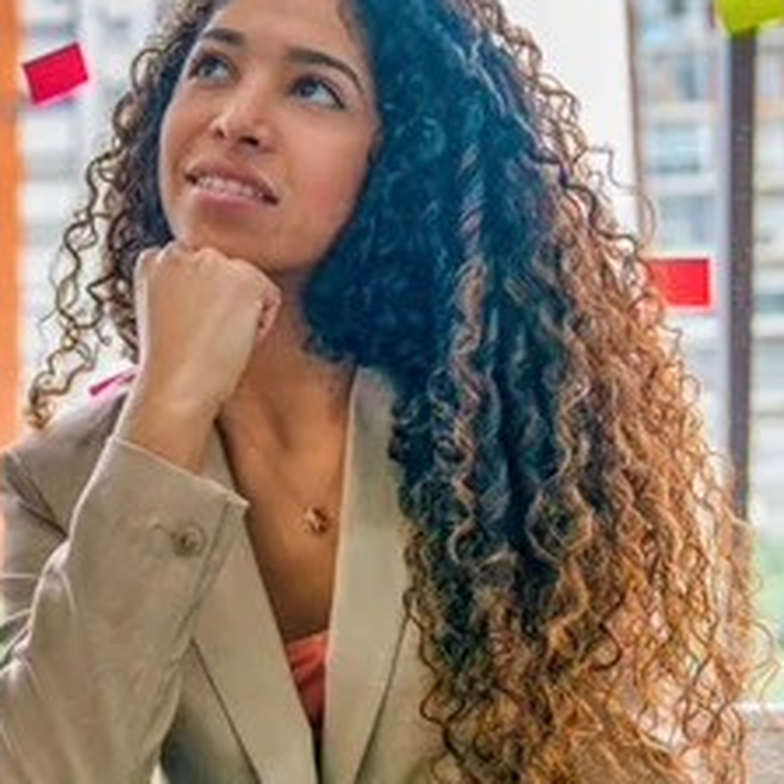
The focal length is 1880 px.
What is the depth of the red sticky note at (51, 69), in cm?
201.4
